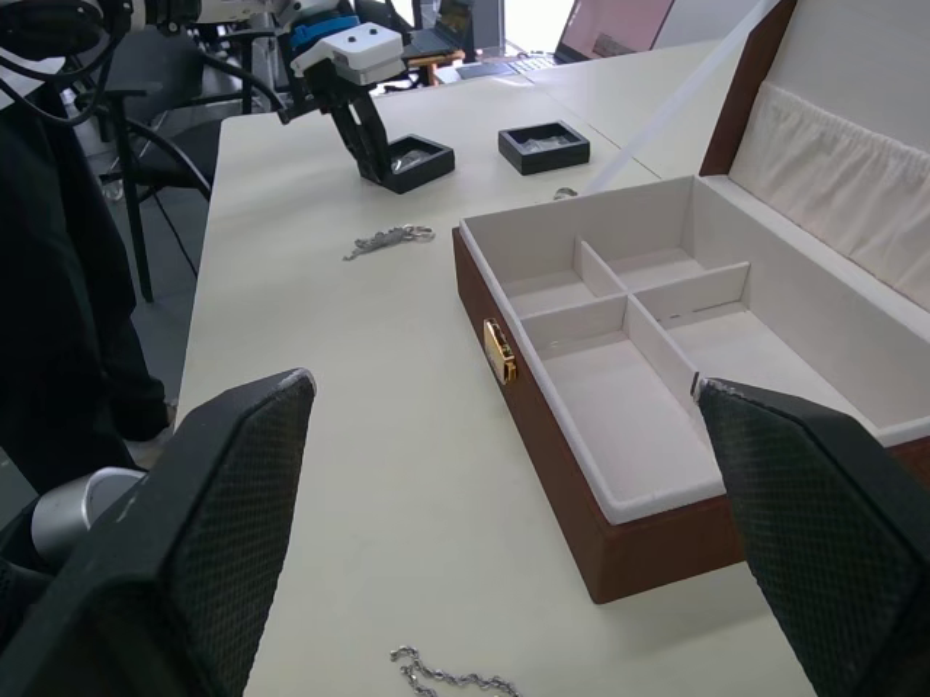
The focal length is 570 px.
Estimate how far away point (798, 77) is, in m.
0.318
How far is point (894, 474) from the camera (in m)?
0.065
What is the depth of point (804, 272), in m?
0.294
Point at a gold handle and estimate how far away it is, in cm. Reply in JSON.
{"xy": [502, 359], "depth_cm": 26.2}
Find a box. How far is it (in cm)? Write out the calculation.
Pixel: (531, 160)
Edges: (501, 155), (587, 140)
Size in the image = √((587 − 501)² + (155 − 140)²) = 87 px
True size ≈ 8.1 cm
Depth = focal length × true size / size in the image = 570 × 8.1 / 87 = 53.1 cm
